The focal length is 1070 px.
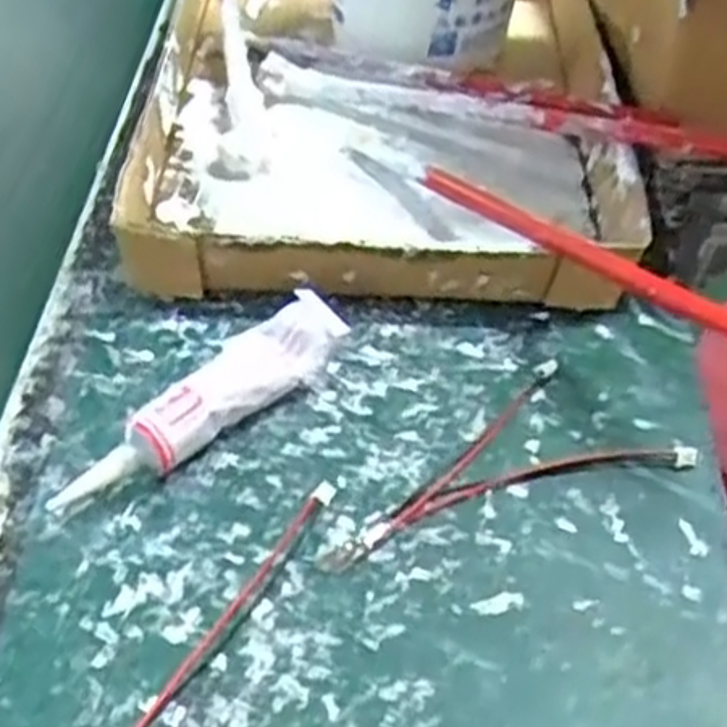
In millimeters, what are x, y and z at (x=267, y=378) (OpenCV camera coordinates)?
(-40, 6, 444)

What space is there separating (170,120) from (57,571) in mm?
279

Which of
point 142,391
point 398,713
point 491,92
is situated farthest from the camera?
point 491,92

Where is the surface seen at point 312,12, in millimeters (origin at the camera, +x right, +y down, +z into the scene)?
(-32, -224, 674)

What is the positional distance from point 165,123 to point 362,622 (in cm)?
31.6

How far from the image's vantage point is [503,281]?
477mm

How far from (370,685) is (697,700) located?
0.357 ft

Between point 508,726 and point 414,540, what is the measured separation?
76 millimetres

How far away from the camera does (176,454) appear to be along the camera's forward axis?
41.2 centimetres

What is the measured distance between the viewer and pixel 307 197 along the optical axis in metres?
0.584

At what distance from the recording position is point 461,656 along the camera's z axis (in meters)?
0.367

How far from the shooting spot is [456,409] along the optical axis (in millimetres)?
443

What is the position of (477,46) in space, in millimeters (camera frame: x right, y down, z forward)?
(67, -187, 621)

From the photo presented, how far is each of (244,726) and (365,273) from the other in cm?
20.7

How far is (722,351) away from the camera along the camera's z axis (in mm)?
967

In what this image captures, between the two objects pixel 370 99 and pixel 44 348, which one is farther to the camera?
pixel 370 99

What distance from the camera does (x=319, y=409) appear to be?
1.454 feet

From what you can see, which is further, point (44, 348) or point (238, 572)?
point (44, 348)

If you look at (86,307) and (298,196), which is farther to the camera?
(298,196)

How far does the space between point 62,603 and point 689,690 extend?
0.711 feet

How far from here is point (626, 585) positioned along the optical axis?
0.387 meters

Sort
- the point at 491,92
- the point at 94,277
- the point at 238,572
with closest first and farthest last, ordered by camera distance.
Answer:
the point at 238,572 < the point at 94,277 < the point at 491,92

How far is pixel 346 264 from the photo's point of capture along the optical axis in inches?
18.74
